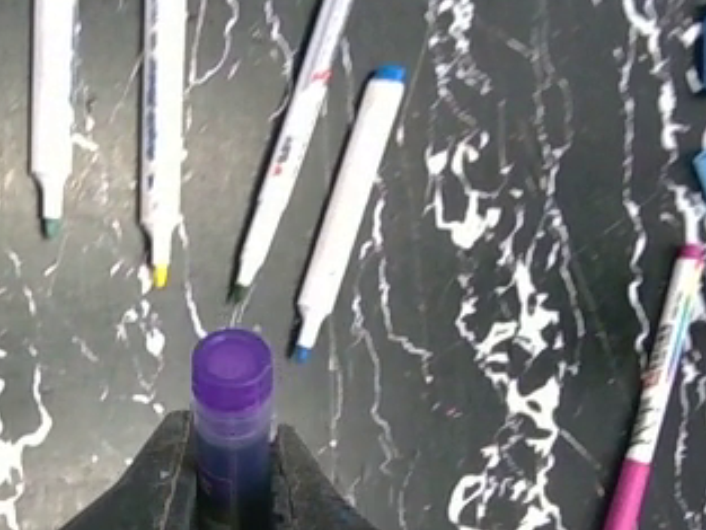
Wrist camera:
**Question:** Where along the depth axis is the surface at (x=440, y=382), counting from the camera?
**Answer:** Around 35.3 centimeters.

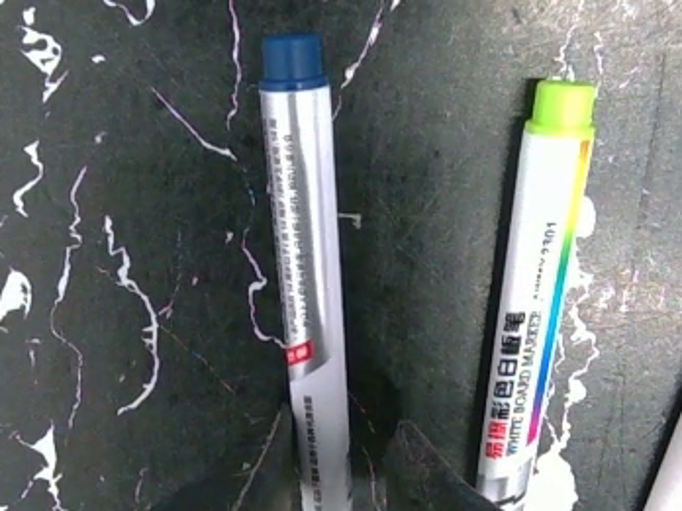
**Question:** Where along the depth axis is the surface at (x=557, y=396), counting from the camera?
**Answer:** Around 14.3 centimeters.

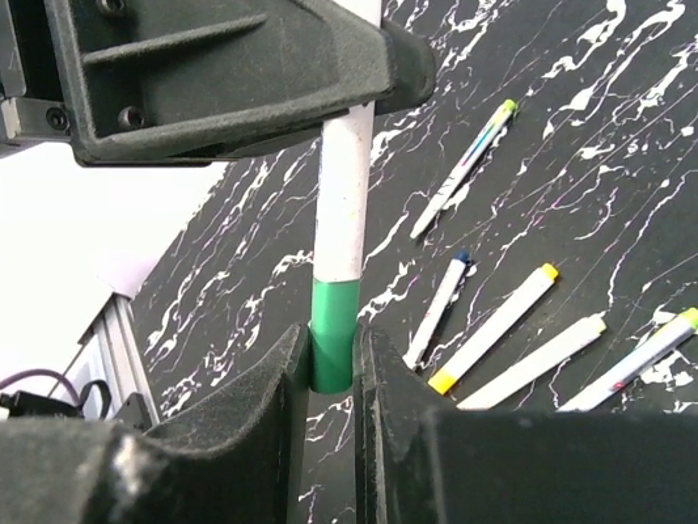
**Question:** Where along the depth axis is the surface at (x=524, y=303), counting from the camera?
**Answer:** Around 31.1 centimeters.

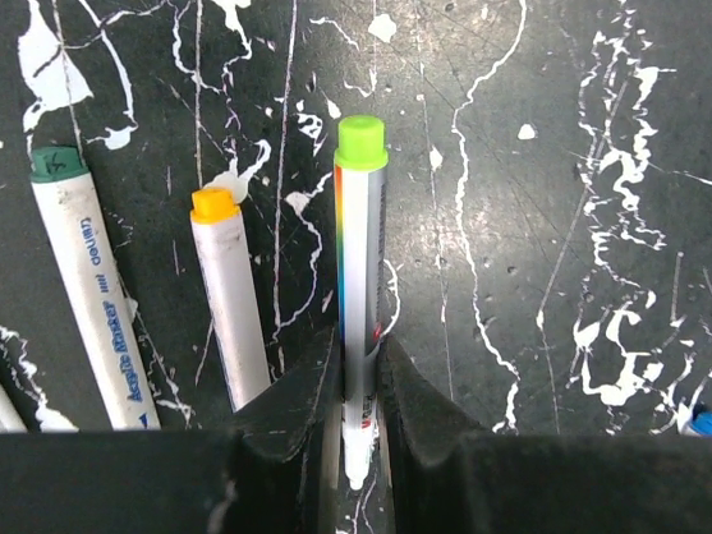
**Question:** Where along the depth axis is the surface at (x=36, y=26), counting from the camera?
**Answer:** Around 11.5 centimeters.

